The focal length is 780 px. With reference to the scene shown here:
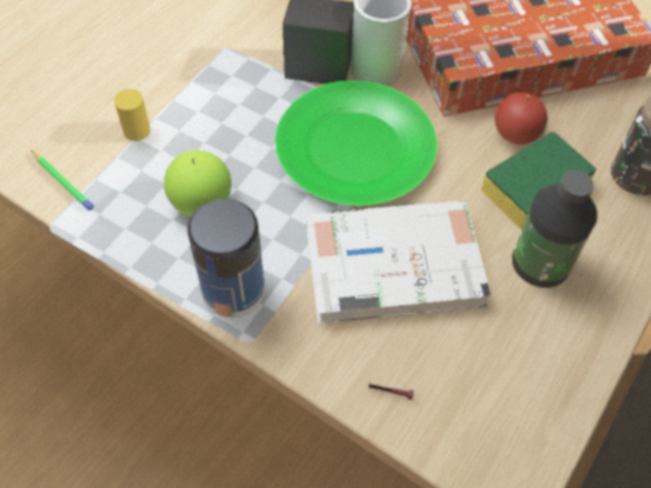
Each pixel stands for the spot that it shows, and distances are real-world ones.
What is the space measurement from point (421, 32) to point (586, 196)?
349mm

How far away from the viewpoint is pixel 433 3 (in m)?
0.976

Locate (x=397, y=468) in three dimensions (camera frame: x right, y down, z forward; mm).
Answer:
(68, 210, 737)

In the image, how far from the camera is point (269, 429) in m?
1.625

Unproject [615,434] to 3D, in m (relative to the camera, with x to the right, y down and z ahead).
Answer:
(0.555, 0.365, 1.493)

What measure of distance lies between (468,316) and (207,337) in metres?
0.269

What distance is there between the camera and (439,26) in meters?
0.952

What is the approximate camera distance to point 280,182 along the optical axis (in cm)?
89.4

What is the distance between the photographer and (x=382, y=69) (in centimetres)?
94.9

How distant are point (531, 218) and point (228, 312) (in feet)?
1.035

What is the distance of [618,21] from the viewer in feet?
3.158

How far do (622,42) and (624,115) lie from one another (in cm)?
8.9

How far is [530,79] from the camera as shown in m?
0.936

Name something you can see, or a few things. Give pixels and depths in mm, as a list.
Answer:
- can (228,257): 699 mm
- bottle (555,230): 740 mm
- box (524,29): 952 mm
- cylinder (133,115): 887 mm

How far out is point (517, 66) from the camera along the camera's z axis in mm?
916
